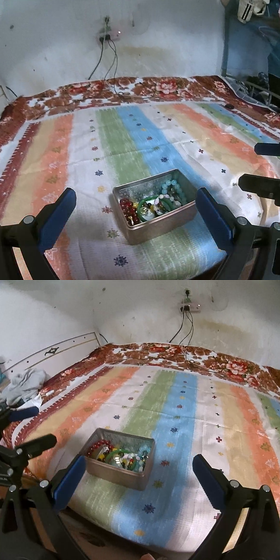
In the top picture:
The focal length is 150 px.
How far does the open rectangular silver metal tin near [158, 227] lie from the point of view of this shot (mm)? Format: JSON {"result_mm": 208}
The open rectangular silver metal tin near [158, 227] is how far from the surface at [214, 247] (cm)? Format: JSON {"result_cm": 12.8}
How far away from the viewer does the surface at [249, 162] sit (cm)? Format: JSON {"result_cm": 39.2}
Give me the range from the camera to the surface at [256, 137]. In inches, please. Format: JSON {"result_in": 22.6}
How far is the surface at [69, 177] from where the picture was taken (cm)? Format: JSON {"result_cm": 34.8}
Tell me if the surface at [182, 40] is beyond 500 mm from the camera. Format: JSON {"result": true}
